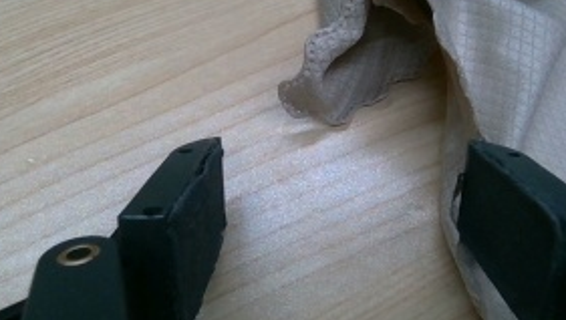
Tell me how far into the scene point [172, 33] sits, measured from the camera. Answer: 14.0 centimetres
Tell me how far into the scene point [73, 204] sits, measured from the camera. Answer: 11.2 centimetres
Tell me how far into the scene point [371, 111] sits, measured from the camera. Answer: 12.4 centimetres
Tell me how far into the scene point [85, 107] sits, measured from the camera. Answer: 12.7 centimetres
